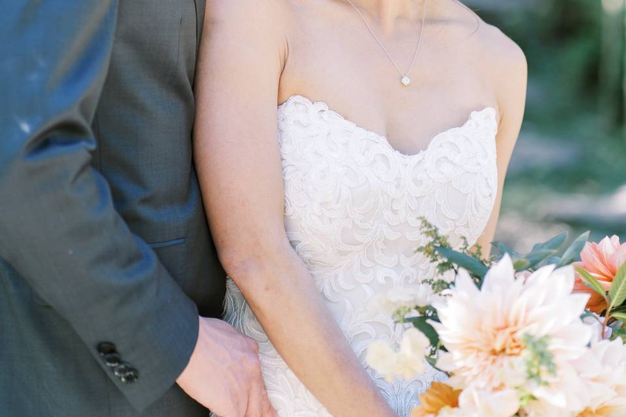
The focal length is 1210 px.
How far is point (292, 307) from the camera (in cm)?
163.3
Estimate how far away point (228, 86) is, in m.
1.609
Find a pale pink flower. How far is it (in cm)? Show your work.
Pixel: (505, 328)
Edge pixels: (437, 332), (589, 327)
Apparent size = √((589 − 437)² + (332 − 327)²) = 152 px
Actual size ≈ 16.5 cm
Distance = focal length × actual size ÷ apparent size = 1210 × 16.5 ÷ 152 = 131.3 cm
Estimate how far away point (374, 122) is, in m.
1.759
